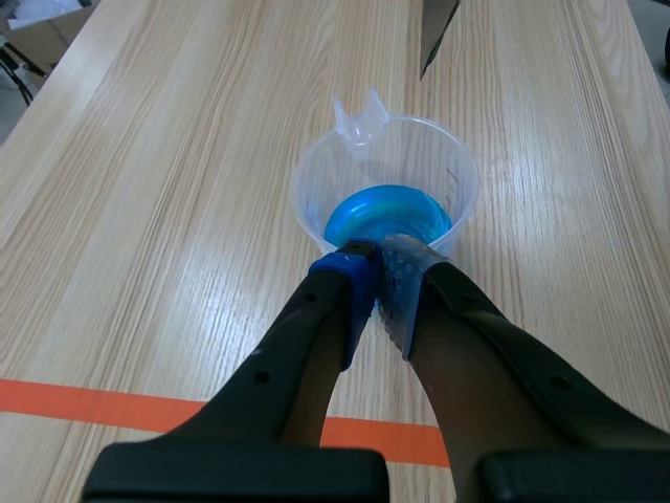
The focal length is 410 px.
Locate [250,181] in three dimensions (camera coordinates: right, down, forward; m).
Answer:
(-0.072, -0.063, 0.337)

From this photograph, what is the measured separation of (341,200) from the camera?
267 mm

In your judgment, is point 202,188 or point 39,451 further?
point 202,188

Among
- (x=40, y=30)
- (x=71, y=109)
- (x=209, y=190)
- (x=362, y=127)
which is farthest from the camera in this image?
(x=40, y=30)

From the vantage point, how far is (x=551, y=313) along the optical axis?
0.809 feet

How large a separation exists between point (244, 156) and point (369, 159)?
0.15 meters

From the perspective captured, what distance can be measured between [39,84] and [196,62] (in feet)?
4.56

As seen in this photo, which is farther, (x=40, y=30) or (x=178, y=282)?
(x=40, y=30)

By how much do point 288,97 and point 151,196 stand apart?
153 millimetres

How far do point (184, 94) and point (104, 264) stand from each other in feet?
0.64

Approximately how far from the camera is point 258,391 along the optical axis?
6.6cm

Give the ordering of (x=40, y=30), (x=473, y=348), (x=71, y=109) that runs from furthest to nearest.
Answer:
(x=40, y=30)
(x=71, y=109)
(x=473, y=348)

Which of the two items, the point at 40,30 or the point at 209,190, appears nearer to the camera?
the point at 209,190

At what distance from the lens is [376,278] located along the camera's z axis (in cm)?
12.2

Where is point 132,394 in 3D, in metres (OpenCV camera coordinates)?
(-0.130, 0.086, 0.258)

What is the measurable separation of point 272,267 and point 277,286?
16mm

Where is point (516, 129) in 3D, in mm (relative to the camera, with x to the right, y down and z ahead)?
(141, -102, 324)

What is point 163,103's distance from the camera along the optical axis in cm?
40.8

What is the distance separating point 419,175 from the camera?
0.25m

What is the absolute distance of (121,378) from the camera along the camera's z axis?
0.27 metres

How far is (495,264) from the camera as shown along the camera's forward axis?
0.27 meters

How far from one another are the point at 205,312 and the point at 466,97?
27.4 centimetres

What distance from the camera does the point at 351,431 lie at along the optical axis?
0.751ft
